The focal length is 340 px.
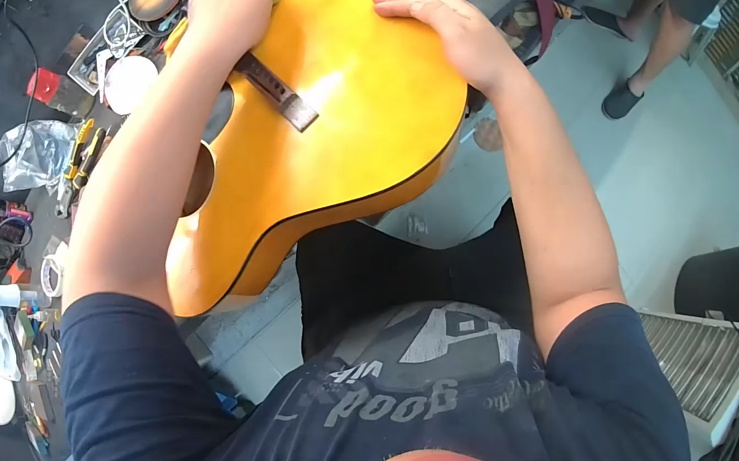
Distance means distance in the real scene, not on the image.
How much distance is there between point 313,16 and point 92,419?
1.447 feet

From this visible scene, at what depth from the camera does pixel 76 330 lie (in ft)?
0.565

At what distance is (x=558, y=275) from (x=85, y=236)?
431 mm

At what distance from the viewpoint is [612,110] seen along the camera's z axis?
1.045 meters

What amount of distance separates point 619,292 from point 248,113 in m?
0.455

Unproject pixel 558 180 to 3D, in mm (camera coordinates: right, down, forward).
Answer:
(177, -44, 278)

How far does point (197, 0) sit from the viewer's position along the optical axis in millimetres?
259

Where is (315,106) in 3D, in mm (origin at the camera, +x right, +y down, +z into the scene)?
(-52, -124, 323)

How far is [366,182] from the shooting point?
1.029ft

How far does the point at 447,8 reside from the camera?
243 millimetres

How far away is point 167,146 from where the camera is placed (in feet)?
0.762

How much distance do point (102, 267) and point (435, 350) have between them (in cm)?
32.2

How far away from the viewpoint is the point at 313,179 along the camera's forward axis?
0.323m

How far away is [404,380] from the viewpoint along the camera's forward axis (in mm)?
285

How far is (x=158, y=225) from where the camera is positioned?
0.249m

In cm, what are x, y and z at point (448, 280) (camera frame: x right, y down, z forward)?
(13.8, 8.6, 57.7)
